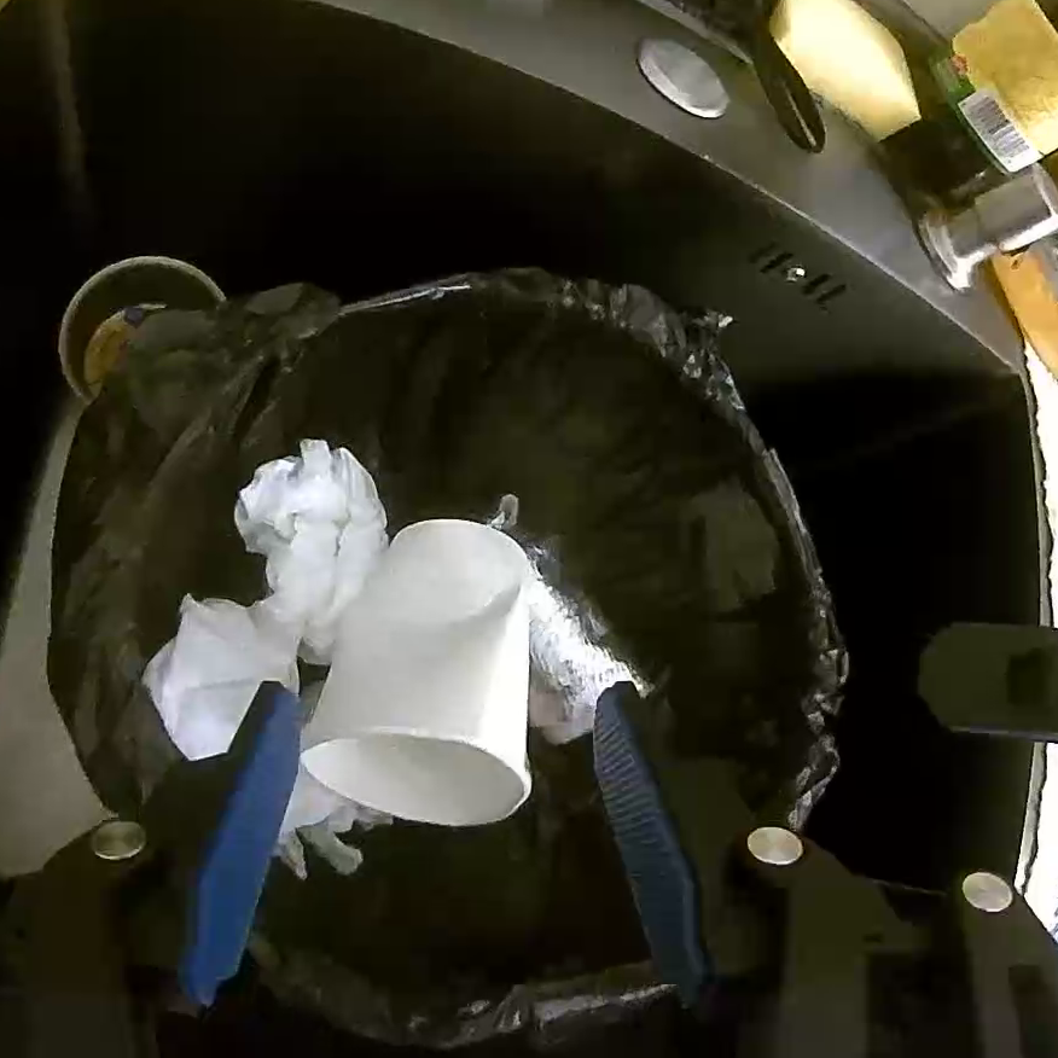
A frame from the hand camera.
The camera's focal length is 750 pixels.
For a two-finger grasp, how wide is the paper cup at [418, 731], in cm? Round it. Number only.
6
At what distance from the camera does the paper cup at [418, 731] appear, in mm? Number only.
203
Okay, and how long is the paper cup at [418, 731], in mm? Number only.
102
